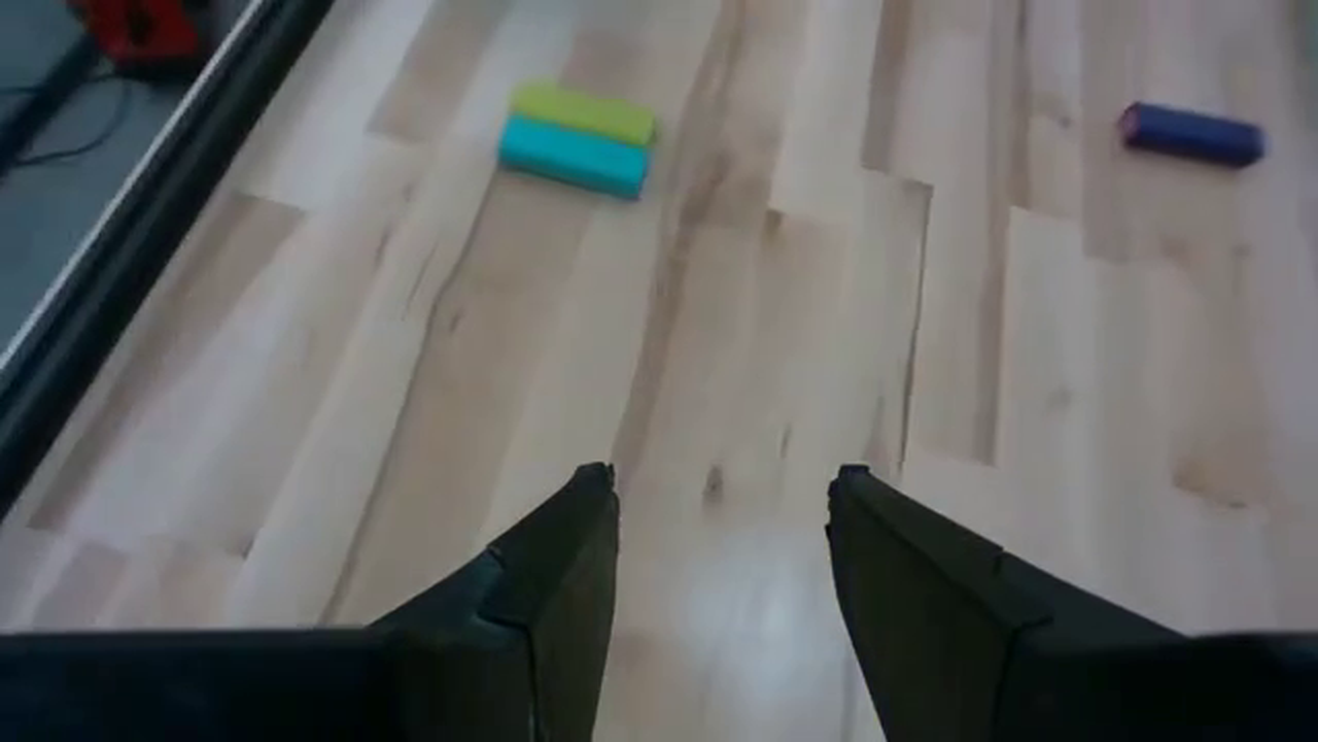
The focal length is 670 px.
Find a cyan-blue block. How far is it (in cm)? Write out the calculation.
Location: (579, 157)
Edges: (503, 139), (645, 175)
Apparent size = sqrt((645 - 503)**2 + (175 - 139)**2) = 146 px
True size ~ 7.5 cm
Distance from the camera = focal length * true size / apparent size = 670 * 7.5 / 146 = 34.4 cm
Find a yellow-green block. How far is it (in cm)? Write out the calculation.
Location: (606, 116)
Edges: (516, 94), (653, 129)
Apparent size = sqrt((653 - 516)**2 + (129 - 94)**2) = 141 px
True size ~ 7.6 cm
Distance from the camera = focal length * true size / apparent size = 670 * 7.6 / 141 = 36.1 cm
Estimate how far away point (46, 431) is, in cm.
27.6
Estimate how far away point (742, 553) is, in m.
0.288
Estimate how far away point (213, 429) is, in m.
0.288
